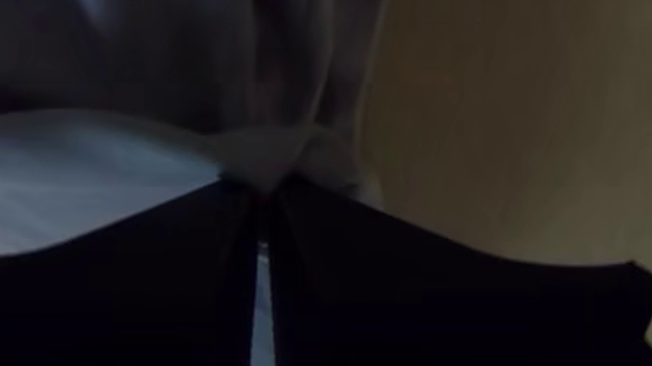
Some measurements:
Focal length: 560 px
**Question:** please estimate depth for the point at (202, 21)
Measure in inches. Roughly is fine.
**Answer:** 5

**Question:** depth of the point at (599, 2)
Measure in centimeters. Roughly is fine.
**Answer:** 16

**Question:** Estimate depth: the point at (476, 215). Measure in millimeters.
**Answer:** 197

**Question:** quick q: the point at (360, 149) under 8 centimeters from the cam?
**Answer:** No.

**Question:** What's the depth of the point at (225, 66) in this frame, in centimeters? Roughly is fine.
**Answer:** 13

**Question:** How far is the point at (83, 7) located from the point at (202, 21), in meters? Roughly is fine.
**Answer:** 0.03

